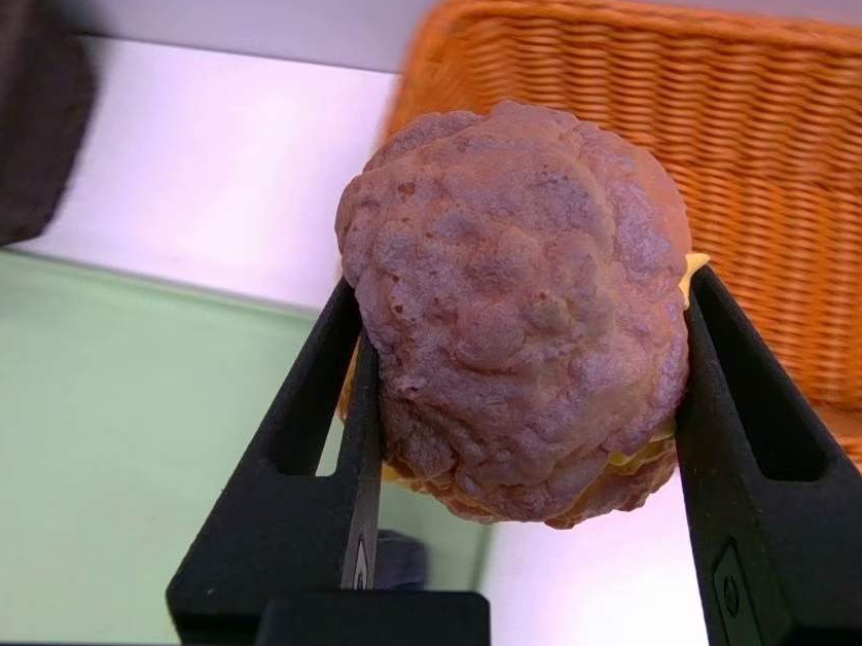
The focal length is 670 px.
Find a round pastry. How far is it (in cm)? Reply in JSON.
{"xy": [513, 225], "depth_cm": 9.8}
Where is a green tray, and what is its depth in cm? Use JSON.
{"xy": [70, 393], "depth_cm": 38.9}
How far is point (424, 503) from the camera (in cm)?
34.4
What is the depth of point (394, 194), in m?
0.108
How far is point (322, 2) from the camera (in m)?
0.378
